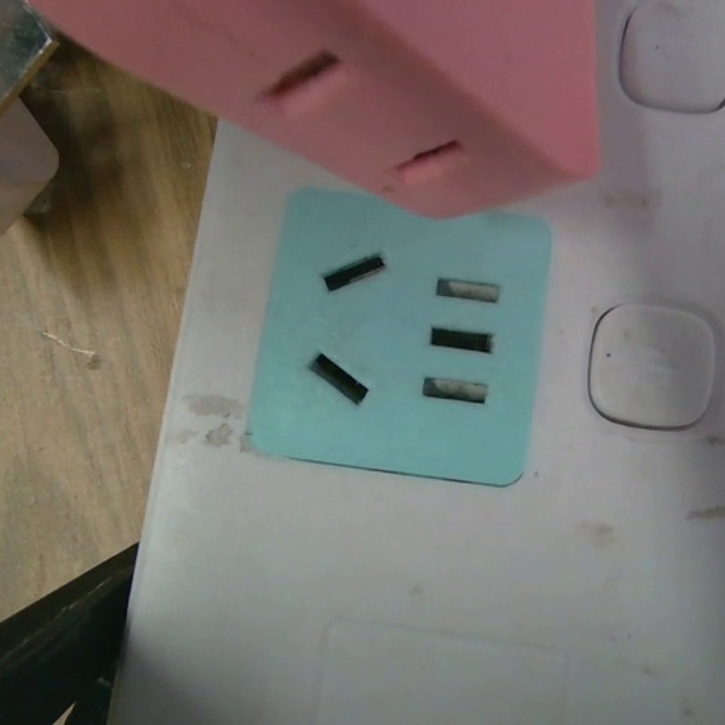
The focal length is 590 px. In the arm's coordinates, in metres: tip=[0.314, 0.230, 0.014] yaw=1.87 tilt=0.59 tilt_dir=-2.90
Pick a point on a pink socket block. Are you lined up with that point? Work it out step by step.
Pink socket block: pixel (450, 106)
Where the gripper would land: (440, 567)
Error right in the picture ≈ -0.001 m
Error up in the picture ≈ 0.043 m
Picture right, in the arm's axes = (cos(yaw), sin(yaw)) = (cos(1.87), sin(1.87)) = (-0.295, 0.956)
Picture up, in the arm's axes = (-sin(yaw), cos(yaw)) = (-0.956, -0.295)
Move = error right × picture right + error up × picture up = -0.001 × (-0.295, 0.956) + 0.043 × (-0.956, -0.295) = (-0.041, -0.014) m
New position = tip + move = (0.314, 0.230) + (-0.041, -0.014) = (0.273, 0.216) m
Length of the move = √((-0.041)² + (-0.014)²) = 0.043 m
Lined up (within 0.02 m)? 0.043 ≥ 0.02, so no
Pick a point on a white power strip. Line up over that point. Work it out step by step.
White power strip: pixel (594, 589)
Where the gripper would land: (440, 567)
Error right in the picture ≈ 0.018 m
Error up in the picture ≈ 0.003 m
Picture right, in the arm's axes = (cos(yaw), sin(yaw)) = (cos(1.87), sin(1.87)) = (-0.295, 0.956)
Picture up, in the arm's axes = (-sin(yaw), cos(yaw)) = (-0.956, -0.295)
Move = error right × picture right + error up × picture up = 0.018 × (-0.295, 0.956) + 0.003 × (-0.956, -0.295) = (-0.008, 0.016) m
New position = tip + move = (0.314, 0.230) + (-0.008, 0.016) = (0.306, 0.246) m
Length of the move = √((-0.008)² + 0.016²) = 0.018 m
Lined up already (within 0.02 m)? 0.018 < 0.02, so yes
